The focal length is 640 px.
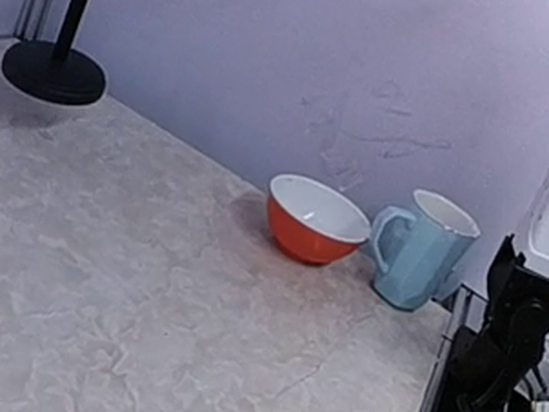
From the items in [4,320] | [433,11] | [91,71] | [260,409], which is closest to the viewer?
[4,320]

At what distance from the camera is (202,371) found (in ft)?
1.508

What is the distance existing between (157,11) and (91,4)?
11.5 centimetres

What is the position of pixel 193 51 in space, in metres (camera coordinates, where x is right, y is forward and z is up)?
(-0.108, 0.849, 0.209)

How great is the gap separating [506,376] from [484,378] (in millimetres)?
21

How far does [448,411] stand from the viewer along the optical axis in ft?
1.746

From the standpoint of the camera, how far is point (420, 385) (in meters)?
0.568

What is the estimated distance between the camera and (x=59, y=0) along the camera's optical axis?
0.908 metres

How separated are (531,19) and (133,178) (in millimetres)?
483

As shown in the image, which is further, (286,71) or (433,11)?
(286,71)

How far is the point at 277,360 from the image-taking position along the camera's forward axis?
51.0 cm

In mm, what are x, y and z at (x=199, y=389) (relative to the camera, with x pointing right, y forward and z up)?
(-53, 442, -130)

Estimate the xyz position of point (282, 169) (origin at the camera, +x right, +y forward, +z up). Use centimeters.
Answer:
(1.1, 84.7, 4.8)

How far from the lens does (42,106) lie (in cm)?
71.6

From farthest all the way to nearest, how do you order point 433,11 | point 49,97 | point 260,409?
point 433,11 → point 49,97 → point 260,409

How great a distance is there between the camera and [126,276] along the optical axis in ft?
1.695

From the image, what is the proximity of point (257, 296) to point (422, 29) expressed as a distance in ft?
1.253

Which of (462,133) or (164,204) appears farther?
(462,133)

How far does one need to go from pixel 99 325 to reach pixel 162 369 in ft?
0.187

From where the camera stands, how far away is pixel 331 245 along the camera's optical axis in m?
0.628

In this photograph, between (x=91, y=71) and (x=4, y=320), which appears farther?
(x=91, y=71)

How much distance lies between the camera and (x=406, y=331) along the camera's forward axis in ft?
2.104

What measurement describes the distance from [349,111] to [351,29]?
10.2cm
